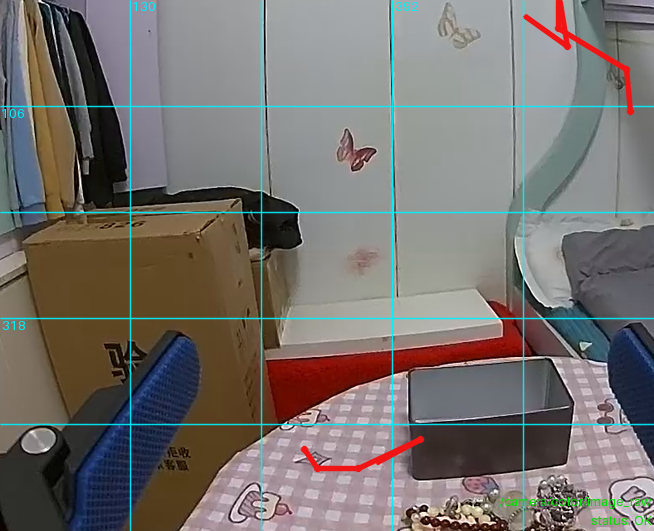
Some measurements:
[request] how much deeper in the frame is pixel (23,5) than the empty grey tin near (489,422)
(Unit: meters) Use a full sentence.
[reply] Relative to the empty grey tin near (489,422), pixel (23,5) is further back by 0.59m.
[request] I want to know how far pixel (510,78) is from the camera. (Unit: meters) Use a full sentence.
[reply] Relative to the camera, pixel (510,78) sits at a depth of 1.46m.
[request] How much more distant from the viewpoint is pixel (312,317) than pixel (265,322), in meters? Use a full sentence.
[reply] Along the optical axis, pixel (312,317) is offset behind pixel (265,322) by 0.21m.
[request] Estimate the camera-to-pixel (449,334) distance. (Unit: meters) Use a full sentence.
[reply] Pixel (449,334) appears at a camera distance of 1.40m.
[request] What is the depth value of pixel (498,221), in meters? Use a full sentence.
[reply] The range from the camera to pixel (498,221) is 1.61m.
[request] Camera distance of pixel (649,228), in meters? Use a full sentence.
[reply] Pixel (649,228) has a depth from the camera of 1.33m.
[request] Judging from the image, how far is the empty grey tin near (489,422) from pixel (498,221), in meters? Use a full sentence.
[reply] The empty grey tin near (489,422) and pixel (498,221) are 1.31m apart.
